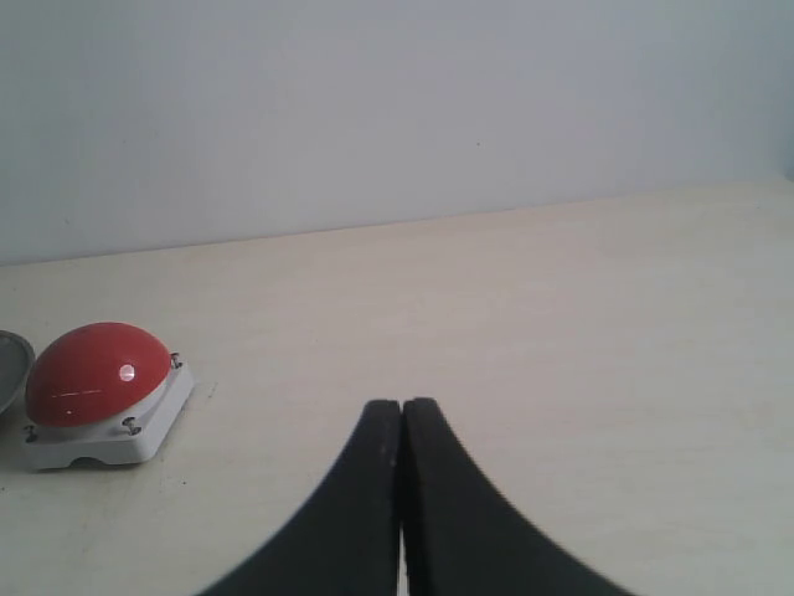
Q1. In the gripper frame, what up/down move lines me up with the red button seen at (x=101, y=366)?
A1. down 11.6 cm

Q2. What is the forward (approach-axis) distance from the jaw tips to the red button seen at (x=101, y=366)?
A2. 24.5 cm

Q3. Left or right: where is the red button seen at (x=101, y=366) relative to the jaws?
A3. left

